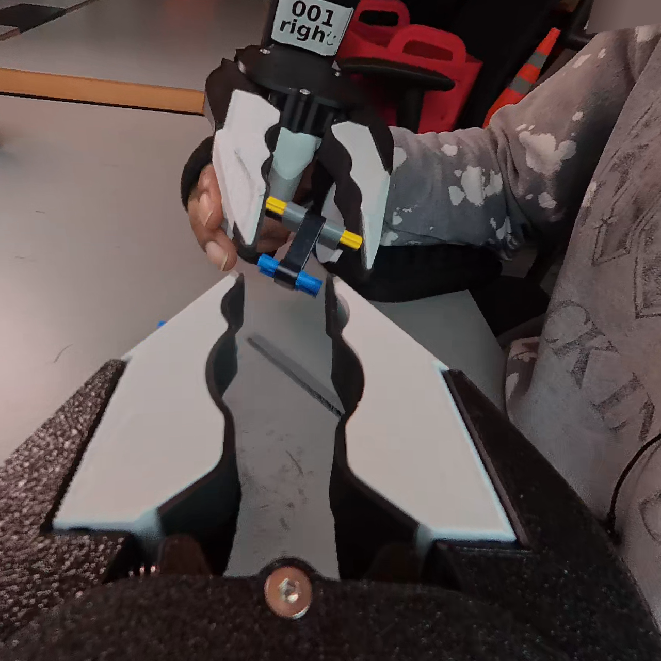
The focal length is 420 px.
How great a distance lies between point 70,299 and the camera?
292 mm

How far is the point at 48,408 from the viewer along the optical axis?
0.747 ft

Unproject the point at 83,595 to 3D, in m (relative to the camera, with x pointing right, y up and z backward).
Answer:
(-0.030, -0.033, -0.048)

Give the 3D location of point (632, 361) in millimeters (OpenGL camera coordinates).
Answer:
(143, -15, -218)

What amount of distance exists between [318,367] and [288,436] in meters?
0.061

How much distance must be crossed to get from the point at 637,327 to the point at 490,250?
0.212 metres

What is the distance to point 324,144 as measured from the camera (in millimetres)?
211

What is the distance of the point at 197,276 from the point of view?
0.339m

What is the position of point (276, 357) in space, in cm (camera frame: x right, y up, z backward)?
(-3.9, -1.9, -28.6)

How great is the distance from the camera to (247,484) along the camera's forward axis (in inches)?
8.76

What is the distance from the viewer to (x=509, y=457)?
7.8 cm

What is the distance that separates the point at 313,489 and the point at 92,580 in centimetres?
18.5

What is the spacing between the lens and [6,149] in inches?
17.13

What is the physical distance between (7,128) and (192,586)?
64.1 cm

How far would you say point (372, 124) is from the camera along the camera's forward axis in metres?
0.229

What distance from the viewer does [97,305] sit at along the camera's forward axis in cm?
29.4

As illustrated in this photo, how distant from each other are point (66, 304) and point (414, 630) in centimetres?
31.9
